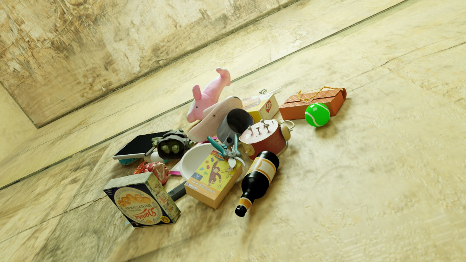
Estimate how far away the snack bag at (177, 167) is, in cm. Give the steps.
Edges: (173, 175), (214, 136)
Physical span across the view ≈ 18.5 cm
Span in the image = √((214 - 173)² + (175 - 136)²) = 57 px
Focal length ≈ 330 px
Distance = focal length × physical span / span in the image = 330 × 18.5 / 57 = 107.1 cm
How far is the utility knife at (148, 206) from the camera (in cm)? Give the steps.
Edges: (119, 194), (170, 221)
Physical span across the view ≈ 16.2 cm
Span in the image = √((170 - 119)² + (221 - 194)²) = 58 px
Distance = focal length × physical span / span in the image = 330 × 16.2 / 58 = 92.2 cm
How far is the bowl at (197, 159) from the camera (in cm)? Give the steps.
Edges: (180, 174), (212, 145)
Physical span across the view ≈ 11.8 cm
Span in the image = √((212 - 180)² + (174 - 145)²) = 43 px
Distance = focal length × physical span / span in the image = 330 × 11.8 / 43 = 90.6 cm
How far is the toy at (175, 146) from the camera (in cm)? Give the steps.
Edges: (159, 157), (192, 141)
Physical span across the view ≈ 12.5 cm
Span in the image = √((192 - 159)² + (157 - 141)²) = 37 px
Distance = focal length × physical span / span in the image = 330 × 12.5 / 37 = 111.5 cm
